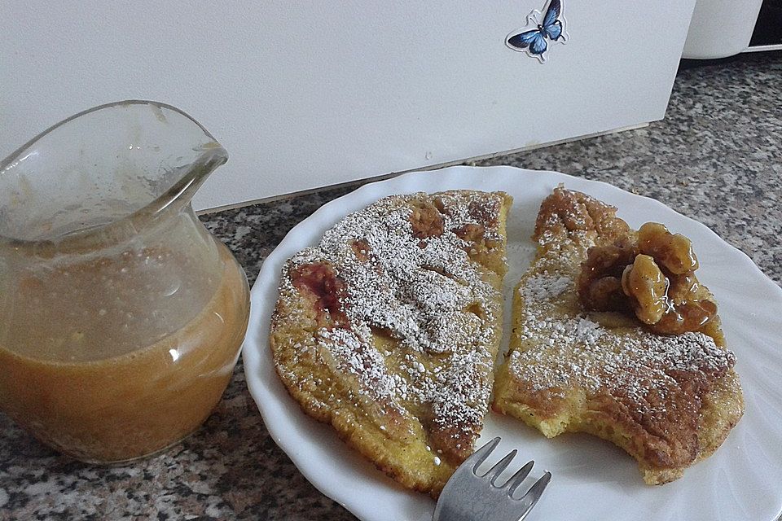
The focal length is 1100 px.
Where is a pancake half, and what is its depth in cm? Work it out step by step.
Position in the image: (397, 330)
Edge pixels: (375, 464), (422, 193)
Size in pixels = √((422 - 375)² + (464 - 193)²) = 275 px
Real size ≈ 8.8 cm
Depth = focal length · real size / size in pixels = 1100 · 8.8 / 275 = 35.2 cm
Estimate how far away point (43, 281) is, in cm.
29.7
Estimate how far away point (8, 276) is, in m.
0.30
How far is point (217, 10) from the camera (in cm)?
35.5
